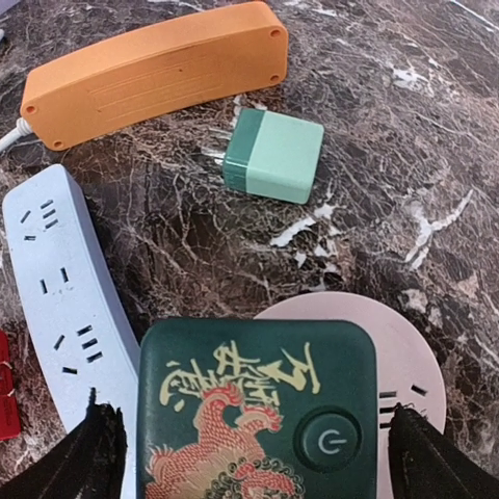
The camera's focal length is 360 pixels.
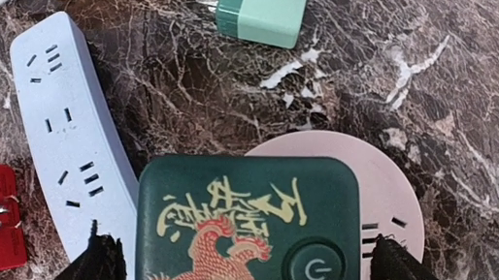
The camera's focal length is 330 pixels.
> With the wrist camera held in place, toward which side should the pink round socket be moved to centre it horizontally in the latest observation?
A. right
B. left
B. left
